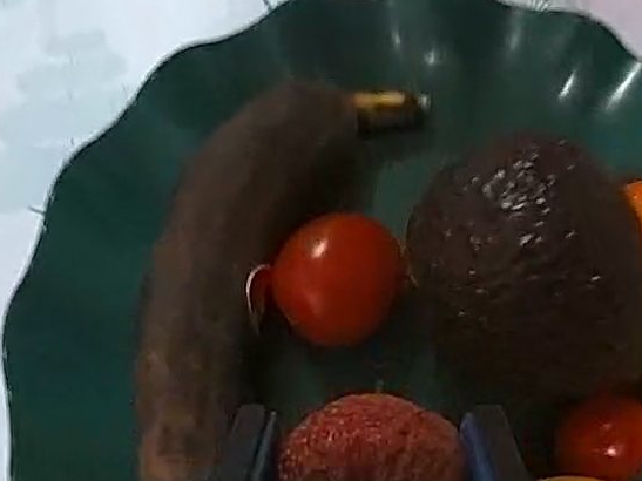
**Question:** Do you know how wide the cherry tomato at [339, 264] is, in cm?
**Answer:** 3.5 centimetres

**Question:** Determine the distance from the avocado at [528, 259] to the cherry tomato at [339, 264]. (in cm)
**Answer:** 4.8 centimetres

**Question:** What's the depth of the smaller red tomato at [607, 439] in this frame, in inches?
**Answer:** 6.9 inches

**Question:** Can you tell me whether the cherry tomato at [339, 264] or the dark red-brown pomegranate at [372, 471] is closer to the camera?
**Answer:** the dark red-brown pomegranate

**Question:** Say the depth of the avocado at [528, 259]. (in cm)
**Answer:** 15.9 centimetres

